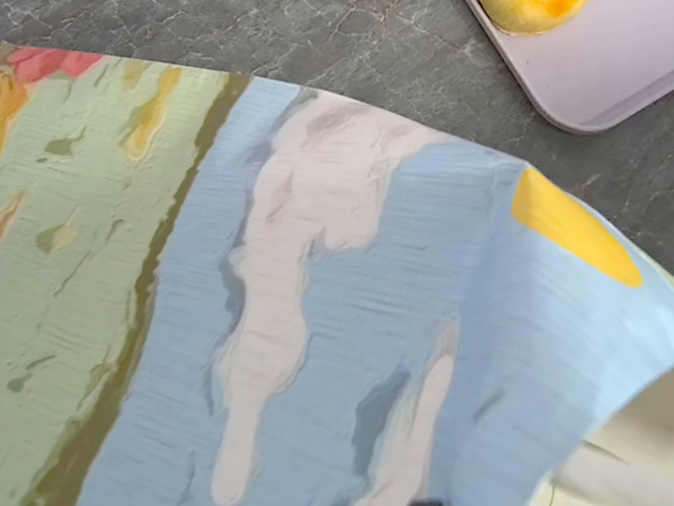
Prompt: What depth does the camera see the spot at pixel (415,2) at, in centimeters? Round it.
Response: 38

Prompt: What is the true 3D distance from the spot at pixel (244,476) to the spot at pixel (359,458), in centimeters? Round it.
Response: 4

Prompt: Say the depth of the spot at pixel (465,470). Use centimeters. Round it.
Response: 9

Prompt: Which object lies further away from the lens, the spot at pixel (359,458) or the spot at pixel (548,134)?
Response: spot at pixel (548,134)

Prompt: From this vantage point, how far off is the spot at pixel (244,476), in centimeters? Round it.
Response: 19

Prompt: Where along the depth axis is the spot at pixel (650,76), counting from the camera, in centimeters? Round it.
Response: 37

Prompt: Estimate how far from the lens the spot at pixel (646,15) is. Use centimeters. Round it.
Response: 38

